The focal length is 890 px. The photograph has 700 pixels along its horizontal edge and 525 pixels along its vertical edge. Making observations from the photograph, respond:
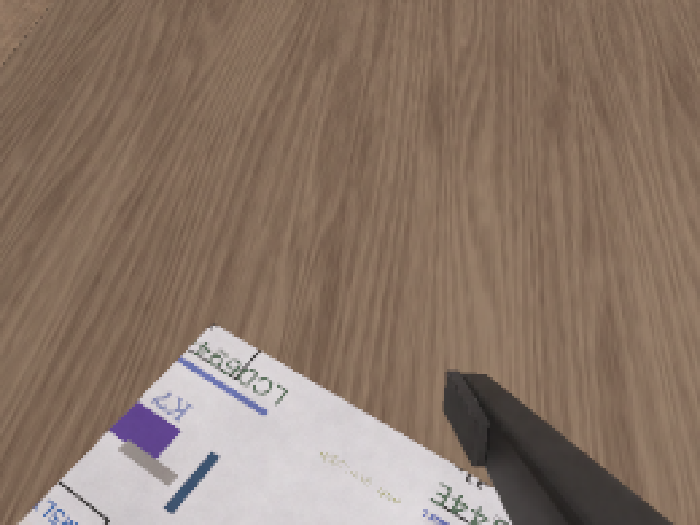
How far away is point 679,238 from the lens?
0.48m

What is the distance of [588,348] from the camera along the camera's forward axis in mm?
420

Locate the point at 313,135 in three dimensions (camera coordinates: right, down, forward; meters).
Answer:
(-0.021, -0.073, 0.508)

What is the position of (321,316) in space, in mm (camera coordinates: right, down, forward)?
(-14, 23, 414)

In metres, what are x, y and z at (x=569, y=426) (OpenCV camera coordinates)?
(0.084, 0.063, 0.389)

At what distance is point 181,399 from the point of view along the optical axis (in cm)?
37.3

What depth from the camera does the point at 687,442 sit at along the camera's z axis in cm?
39.1

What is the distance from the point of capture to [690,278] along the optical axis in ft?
1.50

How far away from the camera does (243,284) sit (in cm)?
42.2

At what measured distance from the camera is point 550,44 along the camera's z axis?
60.2cm

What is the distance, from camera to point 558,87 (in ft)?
1.85

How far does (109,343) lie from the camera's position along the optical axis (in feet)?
1.27
